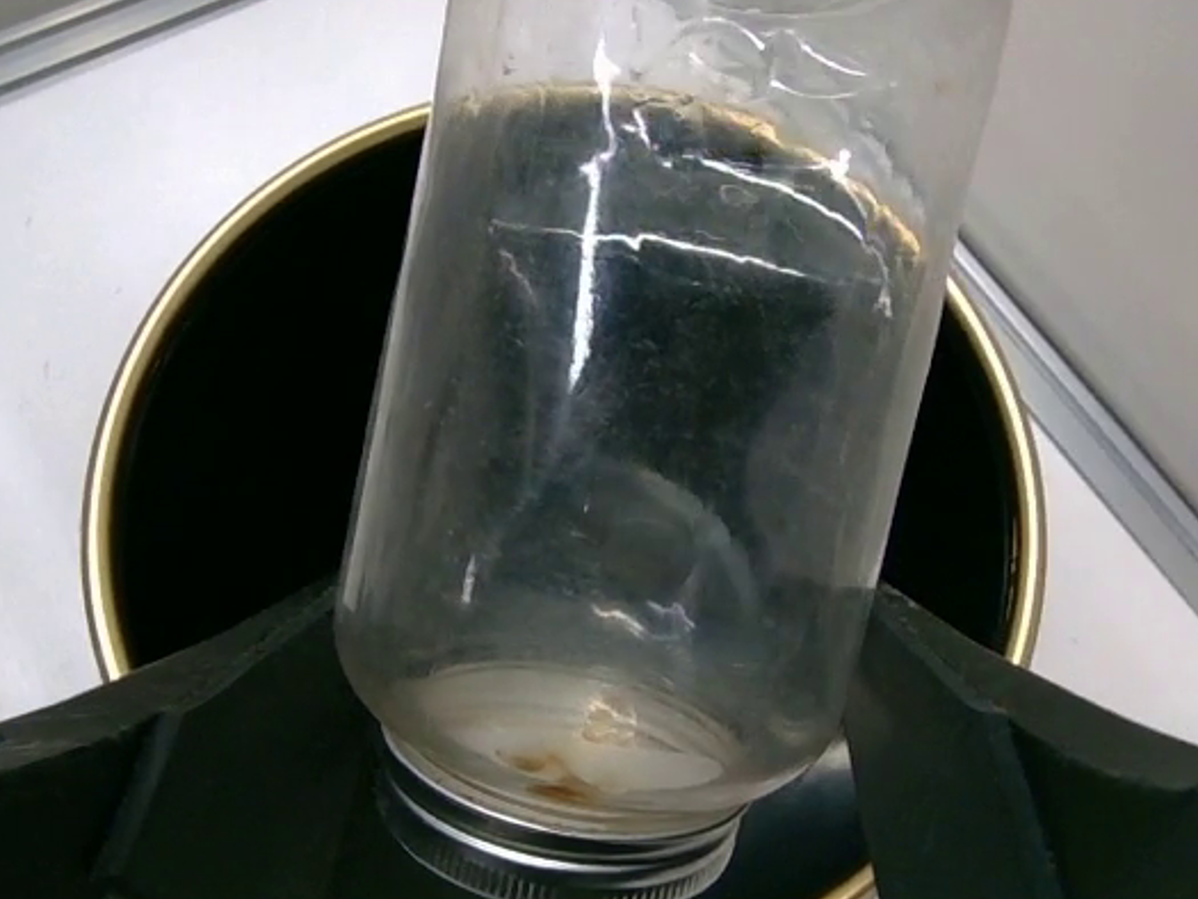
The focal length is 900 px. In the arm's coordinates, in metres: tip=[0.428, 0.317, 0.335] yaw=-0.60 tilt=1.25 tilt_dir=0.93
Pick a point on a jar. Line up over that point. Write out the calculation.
Jar: pixel (644, 361)
Going straight down, the gripper lands at: (605, 585)
Error right in the image ≈ 0.001 m
Error up in the image ≈ 0.018 m
Image right, in the arm's axes = (cos(yaw), sin(yaw)) = (cos(-0.60), sin(-0.60)) = (0.825, -0.565)
Image up, in the arm's axes = (-sin(yaw), cos(yaw)) = (0.565, 0.825)
Move = error right · image right + error up · image up = 0.001 · (0.825, -0.565) + 0.018 · (0.565, 0.825) = (0.011, 0.014) m
Goal = tip + move = (0.428, 0.317) + (0.011, 0.014) = (0.439, 0.331) m
Distance to move = √(0.011² + 0.014²) = 0.018 m
Lined up before moving (within 0.02 m)? 0.018 < 0.02, so yes
